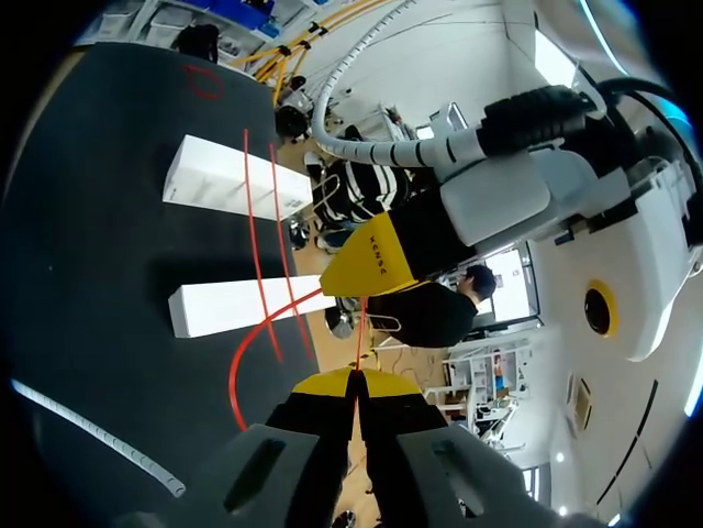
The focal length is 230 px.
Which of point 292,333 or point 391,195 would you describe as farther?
point 391,195

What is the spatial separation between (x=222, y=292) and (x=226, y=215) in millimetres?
208

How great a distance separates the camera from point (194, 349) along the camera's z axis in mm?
285

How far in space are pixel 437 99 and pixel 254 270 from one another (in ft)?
11.496

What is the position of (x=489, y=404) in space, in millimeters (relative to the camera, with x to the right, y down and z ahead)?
(1565, 1596, 2074)

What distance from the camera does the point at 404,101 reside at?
2.553 meters

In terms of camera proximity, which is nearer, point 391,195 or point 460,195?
point 460,195

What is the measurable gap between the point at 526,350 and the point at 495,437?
2.377 metres

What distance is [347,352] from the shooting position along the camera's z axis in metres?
1.796

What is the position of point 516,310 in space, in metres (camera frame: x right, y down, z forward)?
(1.415, 0.366, 1.679)

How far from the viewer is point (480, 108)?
269.8cm

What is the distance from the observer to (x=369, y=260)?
84 millimetres

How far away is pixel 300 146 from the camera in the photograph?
1941 millimetres

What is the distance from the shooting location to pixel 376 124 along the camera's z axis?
2.301 metres

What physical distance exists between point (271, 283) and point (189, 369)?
20.0cm

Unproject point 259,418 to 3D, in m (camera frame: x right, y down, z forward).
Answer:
(-0.180, 0.275, 0.335)

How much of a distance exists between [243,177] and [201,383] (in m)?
0.336

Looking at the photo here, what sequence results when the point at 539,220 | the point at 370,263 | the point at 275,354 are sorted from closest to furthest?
the point at 539,220
the point at 370,263
the point at 275,354

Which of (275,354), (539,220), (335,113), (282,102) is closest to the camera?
(539,220)

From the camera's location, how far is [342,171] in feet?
3.711

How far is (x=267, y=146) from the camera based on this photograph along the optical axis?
0.514 metres

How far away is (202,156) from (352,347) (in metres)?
1.817

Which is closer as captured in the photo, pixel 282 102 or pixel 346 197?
pixel 346 197
